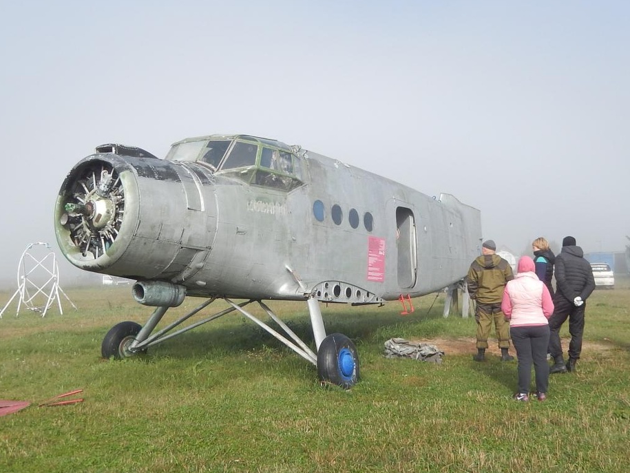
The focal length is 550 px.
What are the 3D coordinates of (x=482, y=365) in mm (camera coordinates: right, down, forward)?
(3375, 2584, 11276)

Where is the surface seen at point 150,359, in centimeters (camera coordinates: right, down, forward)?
(-328, 245, 1125)

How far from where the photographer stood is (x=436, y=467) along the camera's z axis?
18.7 ft

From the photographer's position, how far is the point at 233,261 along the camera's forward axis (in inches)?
363

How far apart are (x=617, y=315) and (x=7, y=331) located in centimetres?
2122

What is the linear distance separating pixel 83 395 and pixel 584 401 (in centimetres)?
750

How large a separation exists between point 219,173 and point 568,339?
1077 centimetres

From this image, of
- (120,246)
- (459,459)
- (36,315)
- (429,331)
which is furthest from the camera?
(36,315)

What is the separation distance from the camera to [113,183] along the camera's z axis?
8127 millimetres

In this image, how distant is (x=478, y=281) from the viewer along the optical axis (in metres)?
12.3

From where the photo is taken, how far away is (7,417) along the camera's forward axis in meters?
7.59

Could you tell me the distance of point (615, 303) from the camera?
85.9 feet

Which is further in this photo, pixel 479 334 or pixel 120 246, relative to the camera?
pixel 479 334

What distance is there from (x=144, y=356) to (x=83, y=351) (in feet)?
7.66

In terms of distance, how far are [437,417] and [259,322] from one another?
11.5 ft

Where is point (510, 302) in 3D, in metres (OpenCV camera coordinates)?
(3.02, 1.01, 8.55)

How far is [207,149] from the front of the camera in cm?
979

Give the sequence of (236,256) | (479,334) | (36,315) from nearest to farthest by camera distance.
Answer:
(236,256) < (479,334) < (36,315)

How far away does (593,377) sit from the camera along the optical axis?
984cm

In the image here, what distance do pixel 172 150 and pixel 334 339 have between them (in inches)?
180

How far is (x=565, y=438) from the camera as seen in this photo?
6445 millimetres

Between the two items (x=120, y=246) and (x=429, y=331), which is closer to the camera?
(x=120, y=246)

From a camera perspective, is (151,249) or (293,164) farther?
(293,164)
